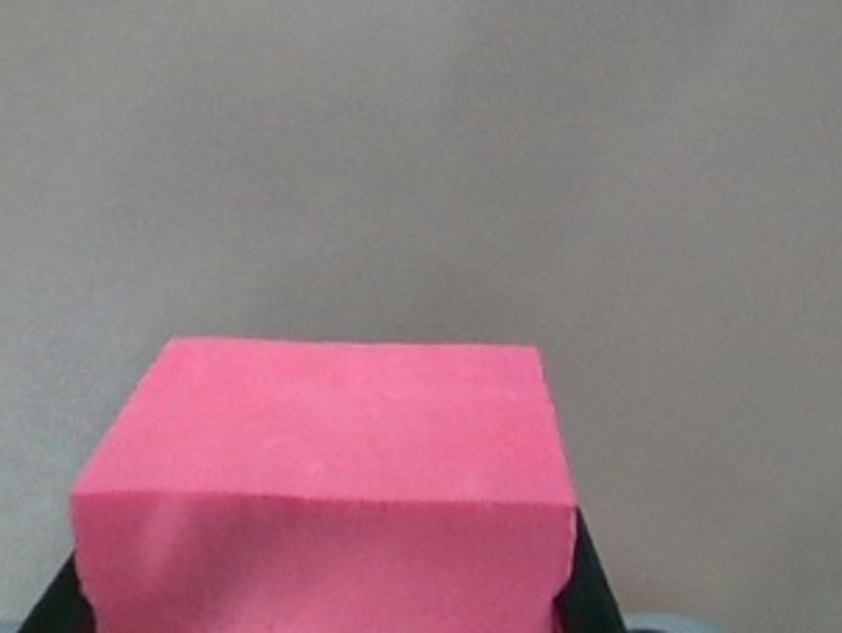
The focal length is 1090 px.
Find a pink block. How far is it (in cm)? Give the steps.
Location: (325, 533)
Edges: (82, 582), (563, 582)
Apparent size = 563 - 82 = 481 px
Real size ≈ 5.7 cm
Distance = focal length * real size / apparent size = 1090 * 5.7 / 481 = 12.9 cm
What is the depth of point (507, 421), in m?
0.147
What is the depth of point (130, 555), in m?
0.126
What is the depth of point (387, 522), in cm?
12.4
